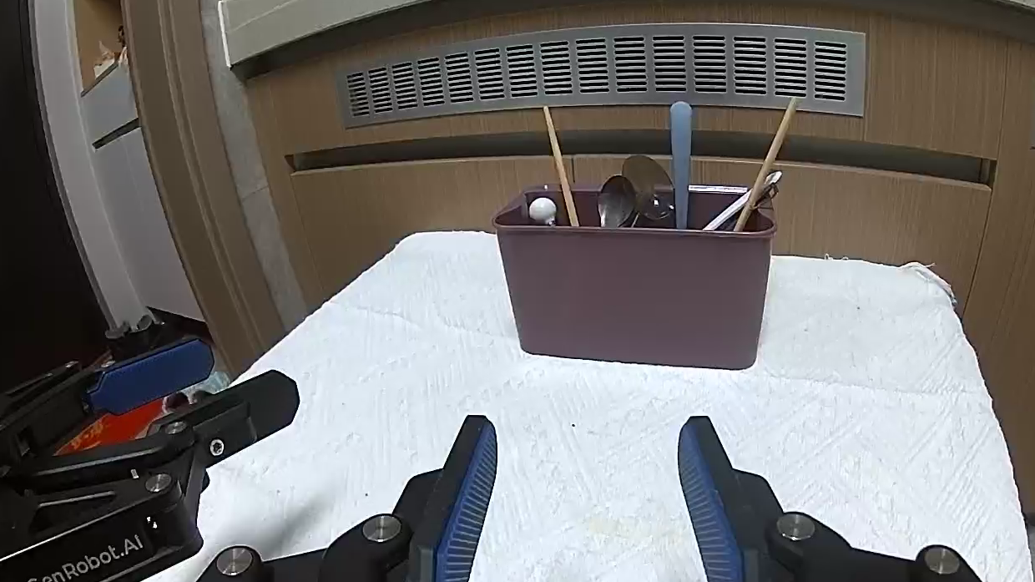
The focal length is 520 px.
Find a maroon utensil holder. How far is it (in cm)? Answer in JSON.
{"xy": [674, 297], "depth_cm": 33.3}
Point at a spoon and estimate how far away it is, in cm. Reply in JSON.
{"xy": [614, 195], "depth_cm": 37.1}
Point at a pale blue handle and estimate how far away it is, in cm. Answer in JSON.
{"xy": [679, 116], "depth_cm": 31.2}
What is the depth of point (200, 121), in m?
0.526
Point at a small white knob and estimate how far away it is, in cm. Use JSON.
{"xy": [540, 210], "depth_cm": 38.6}
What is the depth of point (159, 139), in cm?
53.2
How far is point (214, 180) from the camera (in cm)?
57.1
